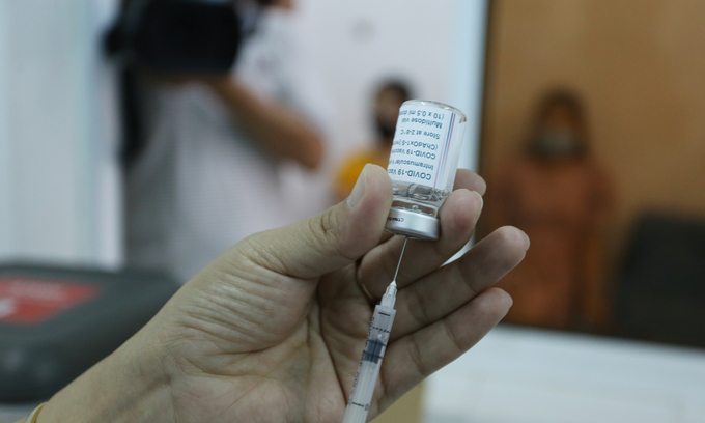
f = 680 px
the vaccine vial at (423,166) breadth (cm): 2.2
depth reading for the vial cap (cm): 22.9
the vial cap longest visible dimension (cm): 1.8
the vaccine vial at (423,166) longest dimension (cm): 4.6
